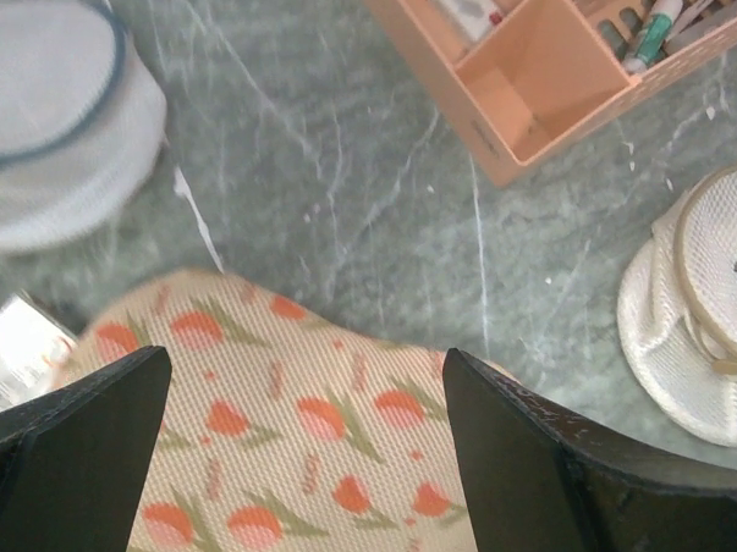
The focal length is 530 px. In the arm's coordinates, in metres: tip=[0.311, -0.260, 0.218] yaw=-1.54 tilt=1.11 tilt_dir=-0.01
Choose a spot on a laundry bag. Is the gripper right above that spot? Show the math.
Laundry bag: at (732, 292)
Going straight down, the gripper lands at: (293, 387)
Offset right in the picture ≈ 0.301 m
Offset up in the picture ≈ 0.069 m
Picture right, in the arm's axes = (cos(yaw), sin(yaw)) = (cos(-1.54), sin(-1.54)) = (0.031, -1.000)
Picture up, in the arm's axes = (-sin(yaw), cos(yaw)) = (1.000, 0.031)
Move = offset right × picture right + offset up × picture up = 0.301 × (0.031, -1.000) + 0.069 × (1.000, 0.031) = (0.078, -0.299) m
Goal = tip + move = (0.311, -0.260) + (0.078, -0.299) = (0.389, -0.559) m
Length of the move = √(0.078² + (-0.299)²) = 0.309 m
Lined up (within 0.02 m)? 0.309 ≥ 0.02, so no
